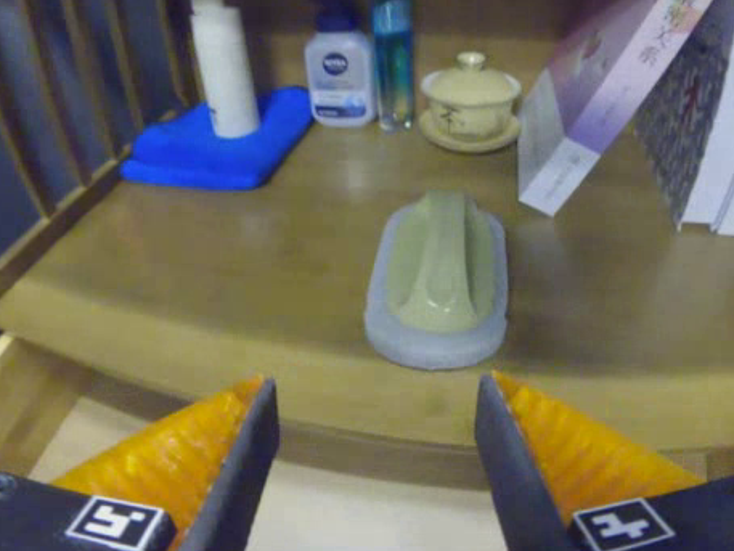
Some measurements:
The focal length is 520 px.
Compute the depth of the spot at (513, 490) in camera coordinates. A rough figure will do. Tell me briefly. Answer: The depth of the spot at (513, 490) is 10 cm.
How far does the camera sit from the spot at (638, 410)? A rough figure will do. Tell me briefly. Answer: The spot at (638, 410) sits 22 cm from the camera.
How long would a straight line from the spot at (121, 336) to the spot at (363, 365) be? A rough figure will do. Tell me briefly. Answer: A string stretched from the spot at (121, 336) to the spot at (363, 365) would measure 14 cm.
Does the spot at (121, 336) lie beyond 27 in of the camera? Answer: No
